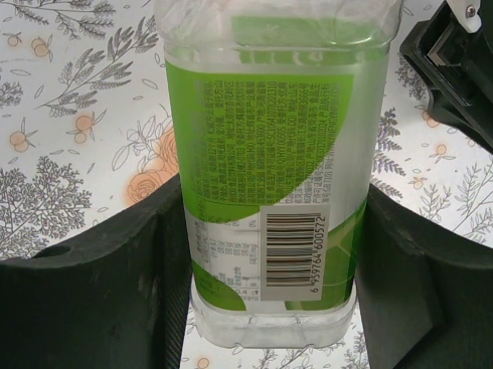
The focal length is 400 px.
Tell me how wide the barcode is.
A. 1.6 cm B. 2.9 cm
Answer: A
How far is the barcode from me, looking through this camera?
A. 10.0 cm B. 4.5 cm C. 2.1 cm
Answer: A
